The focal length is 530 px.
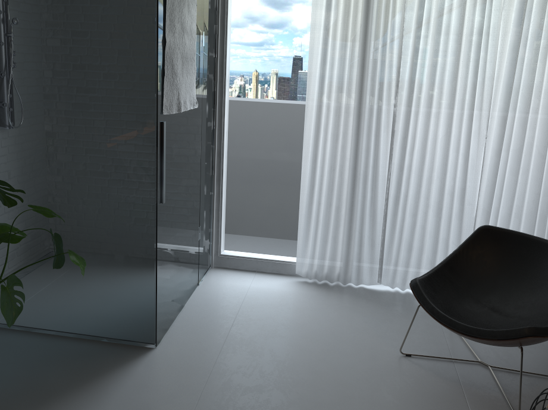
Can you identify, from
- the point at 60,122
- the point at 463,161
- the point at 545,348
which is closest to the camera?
the point at 60,122

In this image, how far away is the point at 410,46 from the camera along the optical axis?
348cm

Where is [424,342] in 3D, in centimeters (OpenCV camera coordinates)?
(90, 82, 322)

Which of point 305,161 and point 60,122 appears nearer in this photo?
point 60,122

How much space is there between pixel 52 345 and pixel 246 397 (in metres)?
1.16

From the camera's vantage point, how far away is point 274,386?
107 inches

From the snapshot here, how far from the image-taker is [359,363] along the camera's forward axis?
2971mm

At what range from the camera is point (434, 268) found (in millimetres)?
3148

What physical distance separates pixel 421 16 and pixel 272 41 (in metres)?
1.02

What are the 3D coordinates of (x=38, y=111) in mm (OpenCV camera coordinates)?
(-1245, -495, 2730)

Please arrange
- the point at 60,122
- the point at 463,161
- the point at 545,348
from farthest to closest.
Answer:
the point at 463,161, the point at 545,348, the point at 60,122

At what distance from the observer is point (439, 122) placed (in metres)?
3.55

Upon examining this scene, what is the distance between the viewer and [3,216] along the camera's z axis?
9.61ft

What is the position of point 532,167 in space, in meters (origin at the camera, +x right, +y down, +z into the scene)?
(1.74, -0.26, 3.57)

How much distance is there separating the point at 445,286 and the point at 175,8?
2178 millimetres

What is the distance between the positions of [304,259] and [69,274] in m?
1.68

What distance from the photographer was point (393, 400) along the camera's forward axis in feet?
8.77

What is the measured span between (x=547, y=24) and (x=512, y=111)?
0.58 metres

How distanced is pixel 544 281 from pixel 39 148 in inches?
112

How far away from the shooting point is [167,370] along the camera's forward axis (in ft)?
9.21

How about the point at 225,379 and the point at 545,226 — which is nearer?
the point at 225,379

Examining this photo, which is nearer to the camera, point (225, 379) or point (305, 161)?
point (225, 379)

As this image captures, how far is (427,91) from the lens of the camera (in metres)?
3.50
